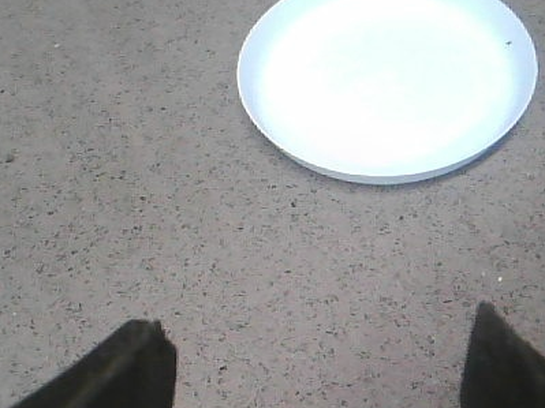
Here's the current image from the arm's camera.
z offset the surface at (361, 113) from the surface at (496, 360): 30.8 centimetres
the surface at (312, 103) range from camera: 42.1 centimetres
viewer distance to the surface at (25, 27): 51.0 centimetres
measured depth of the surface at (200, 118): 43.3 centimetres
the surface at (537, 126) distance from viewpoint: 39.3 centimetres
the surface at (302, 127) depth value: 40.9 centimetres
